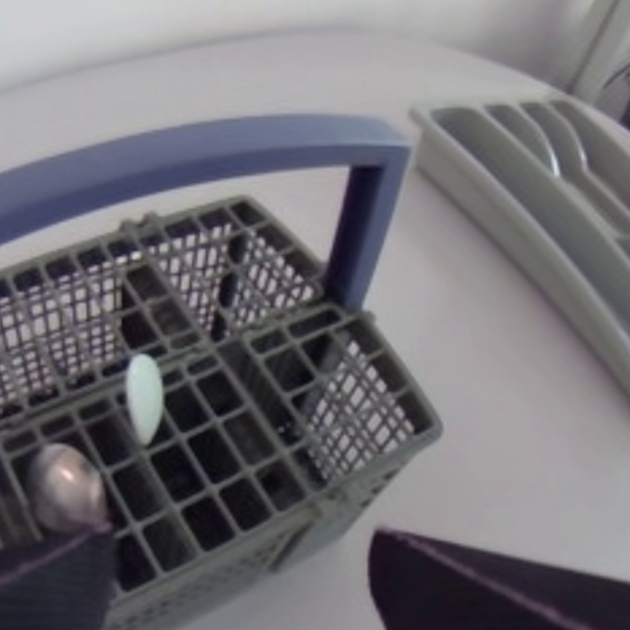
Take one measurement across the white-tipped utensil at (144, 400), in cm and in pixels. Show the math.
Physical span: about 2.9 cm
Opposite edges: (144, 355), (144, 444)
Span in the image = 444 - 355 = 89 px
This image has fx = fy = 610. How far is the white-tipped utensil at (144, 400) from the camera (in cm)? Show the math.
Distance = focal length * physical span / span in the image = 610 * 2.9 / 89 = 19.9 cm
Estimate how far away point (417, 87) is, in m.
0.64
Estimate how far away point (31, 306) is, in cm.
23.3
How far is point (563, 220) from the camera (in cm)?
48.4
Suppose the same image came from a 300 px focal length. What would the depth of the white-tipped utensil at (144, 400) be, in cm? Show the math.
Distance = focal length * physical span / span in the image = 300 * 2.9 / 89 = 9.8 cm
